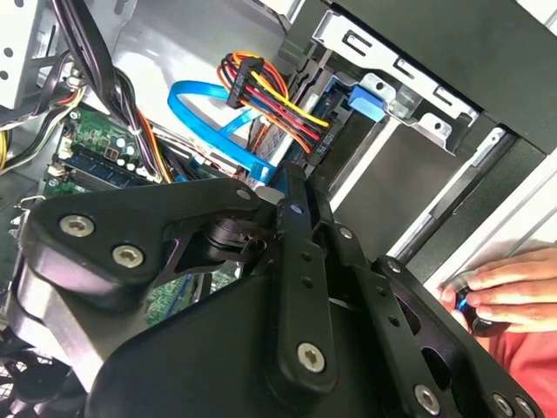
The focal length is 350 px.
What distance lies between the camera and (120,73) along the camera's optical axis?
233 millimetres

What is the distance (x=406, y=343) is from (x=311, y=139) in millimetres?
109

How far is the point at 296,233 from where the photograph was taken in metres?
0.10

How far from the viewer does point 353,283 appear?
0.319 ft

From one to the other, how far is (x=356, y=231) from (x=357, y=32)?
16.4 centimetres

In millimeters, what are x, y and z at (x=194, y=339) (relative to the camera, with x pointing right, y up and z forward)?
(-15, -25, 64)

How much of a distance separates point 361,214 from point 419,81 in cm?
14.4

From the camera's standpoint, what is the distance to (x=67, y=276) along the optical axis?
65 mm

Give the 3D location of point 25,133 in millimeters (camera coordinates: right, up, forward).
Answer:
(-227, 67, 308)

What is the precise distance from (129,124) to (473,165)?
0.22 m

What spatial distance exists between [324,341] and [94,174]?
0.943ft

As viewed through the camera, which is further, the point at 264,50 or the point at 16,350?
the point at 16,350

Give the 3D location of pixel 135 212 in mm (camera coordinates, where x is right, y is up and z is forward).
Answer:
(-33, -1, 80)

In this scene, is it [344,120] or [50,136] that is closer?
[344,120]

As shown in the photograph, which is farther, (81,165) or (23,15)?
(81,165)

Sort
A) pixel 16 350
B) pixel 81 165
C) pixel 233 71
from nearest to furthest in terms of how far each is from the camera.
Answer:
1. pixel 233 71
2. pixel 81 165
3. pixel 16 350

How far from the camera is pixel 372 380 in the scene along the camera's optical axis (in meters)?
0.07

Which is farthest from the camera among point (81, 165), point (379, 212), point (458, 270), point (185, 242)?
point (458, 270)

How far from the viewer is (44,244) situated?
0.06m

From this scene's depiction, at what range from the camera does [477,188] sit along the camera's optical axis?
0.17 metres

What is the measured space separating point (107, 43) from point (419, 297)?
24.3cm

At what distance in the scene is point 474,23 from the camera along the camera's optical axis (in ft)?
0.43

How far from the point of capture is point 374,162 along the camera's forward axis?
11.72 inches
